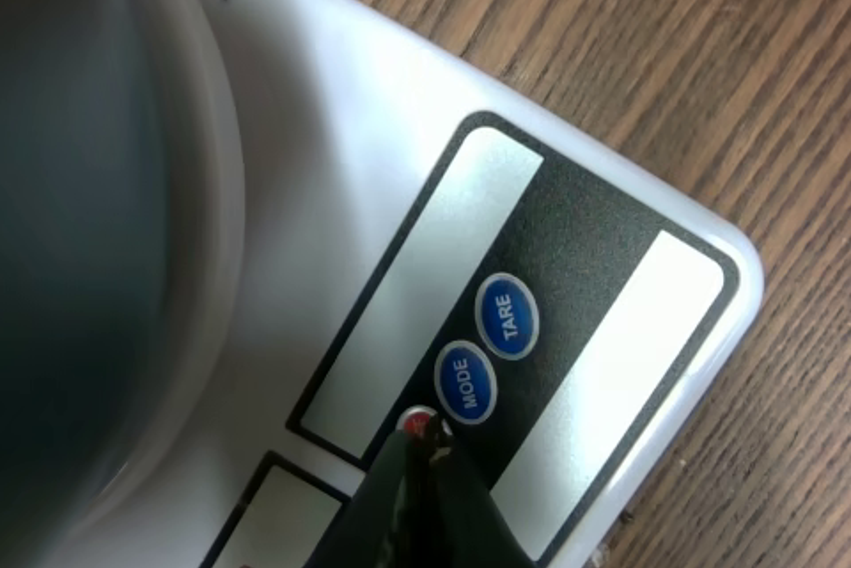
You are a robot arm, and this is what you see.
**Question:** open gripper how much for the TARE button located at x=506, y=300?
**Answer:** I'd say 0.011m.

